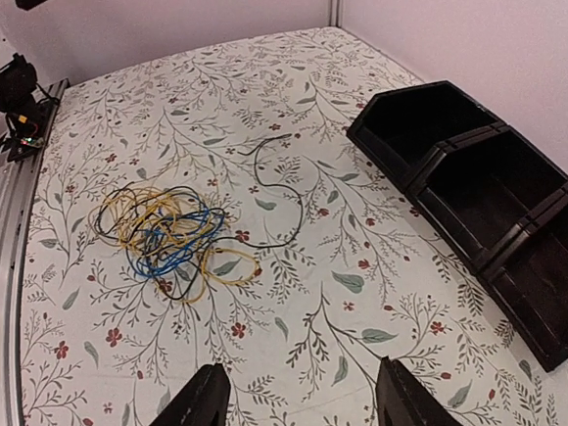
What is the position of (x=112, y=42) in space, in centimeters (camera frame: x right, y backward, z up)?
(-41.7, -65.8, 40.5)

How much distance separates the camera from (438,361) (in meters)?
0.25

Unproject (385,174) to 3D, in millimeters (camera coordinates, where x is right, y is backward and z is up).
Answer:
(117, -371, 44)

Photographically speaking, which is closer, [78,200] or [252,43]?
[78,200]

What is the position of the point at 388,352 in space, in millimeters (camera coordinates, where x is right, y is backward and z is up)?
(90, -265, -122)

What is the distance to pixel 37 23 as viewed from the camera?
537 mm

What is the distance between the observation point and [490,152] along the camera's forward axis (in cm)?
35.8

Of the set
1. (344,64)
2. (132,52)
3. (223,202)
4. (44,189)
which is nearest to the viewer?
(223,202)

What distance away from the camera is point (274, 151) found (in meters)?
0.44

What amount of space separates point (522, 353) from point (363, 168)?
0.29 metres

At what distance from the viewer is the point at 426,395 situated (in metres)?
0.07

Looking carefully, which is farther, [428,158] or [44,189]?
[44,189]

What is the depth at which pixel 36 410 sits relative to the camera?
219mm

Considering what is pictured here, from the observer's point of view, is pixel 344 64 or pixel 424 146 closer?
pixel 424 146

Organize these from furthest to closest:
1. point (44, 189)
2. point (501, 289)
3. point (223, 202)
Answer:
point (44, 189), point (223, 202), point (501, 289)

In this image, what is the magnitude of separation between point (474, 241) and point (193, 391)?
11.61 inches

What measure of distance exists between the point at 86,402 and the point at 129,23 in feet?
2.50

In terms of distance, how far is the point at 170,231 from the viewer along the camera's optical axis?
358 mm

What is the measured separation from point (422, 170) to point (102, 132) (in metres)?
0.49

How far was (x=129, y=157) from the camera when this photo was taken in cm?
44.6

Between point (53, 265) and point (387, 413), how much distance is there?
0.39m

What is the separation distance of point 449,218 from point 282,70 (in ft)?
1.46

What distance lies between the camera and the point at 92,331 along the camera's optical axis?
0.28m
